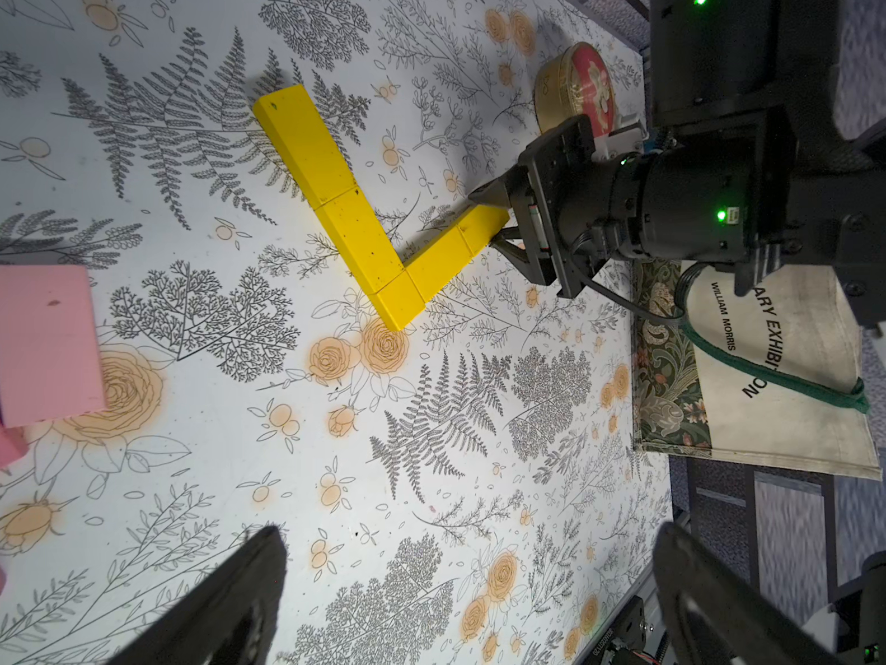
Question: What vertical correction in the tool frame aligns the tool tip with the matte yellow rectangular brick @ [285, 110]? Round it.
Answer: 9 centimetres up

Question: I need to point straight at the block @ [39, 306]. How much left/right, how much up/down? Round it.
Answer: 17 centimetres to the left; 3 centimetres up

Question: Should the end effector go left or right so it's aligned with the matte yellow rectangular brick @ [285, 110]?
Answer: left

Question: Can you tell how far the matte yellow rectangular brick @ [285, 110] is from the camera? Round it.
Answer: 22 centimetres

